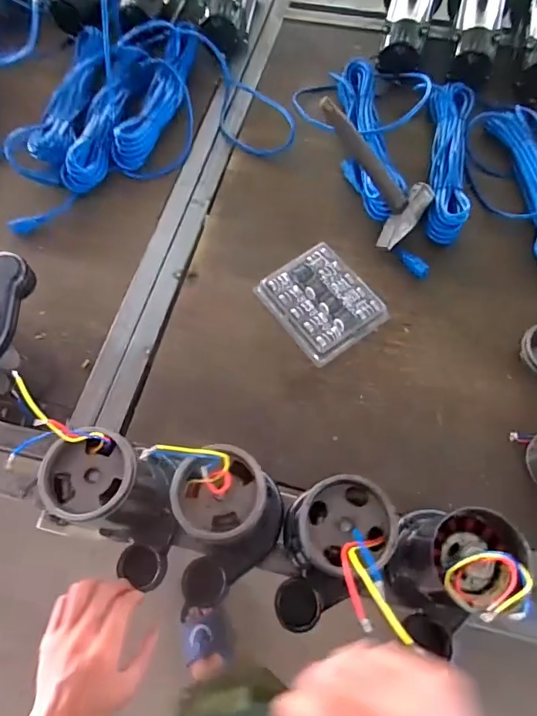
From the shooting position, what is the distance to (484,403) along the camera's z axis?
0.668 meters

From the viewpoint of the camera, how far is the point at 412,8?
37.31 inches

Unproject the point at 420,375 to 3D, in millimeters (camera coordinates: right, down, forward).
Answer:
(225, 26, 681)

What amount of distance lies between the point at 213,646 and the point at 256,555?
0.802 m

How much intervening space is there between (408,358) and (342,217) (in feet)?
0.905

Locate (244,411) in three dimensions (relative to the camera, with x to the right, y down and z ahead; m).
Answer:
(-0.035, 0.079, 0.678)

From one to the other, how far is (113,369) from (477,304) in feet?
1.924

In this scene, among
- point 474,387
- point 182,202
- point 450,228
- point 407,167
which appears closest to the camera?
point 474,387

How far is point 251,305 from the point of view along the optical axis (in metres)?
0.746

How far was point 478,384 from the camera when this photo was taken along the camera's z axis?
2.228 feet

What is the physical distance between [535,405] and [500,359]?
82 millimetres

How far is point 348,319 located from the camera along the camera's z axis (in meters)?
0.703

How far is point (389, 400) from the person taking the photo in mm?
670

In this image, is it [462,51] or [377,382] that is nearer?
[377,382]

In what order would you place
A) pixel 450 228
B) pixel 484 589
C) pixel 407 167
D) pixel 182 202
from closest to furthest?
pixel 484 589 < pixel 450 228 < pixel 182 202 < pixel 407 167

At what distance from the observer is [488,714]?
1.328 m

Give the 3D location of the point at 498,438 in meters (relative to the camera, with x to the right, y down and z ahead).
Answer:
(0.323, 0.113, 0.647)

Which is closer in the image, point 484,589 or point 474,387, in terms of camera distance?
point 484,589

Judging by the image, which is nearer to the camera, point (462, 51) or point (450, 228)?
point (450, 228)

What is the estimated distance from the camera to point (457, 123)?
835mm

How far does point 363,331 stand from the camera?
719 mm

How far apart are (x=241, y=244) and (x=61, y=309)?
12.75 inches

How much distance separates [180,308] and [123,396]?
0.552 ft
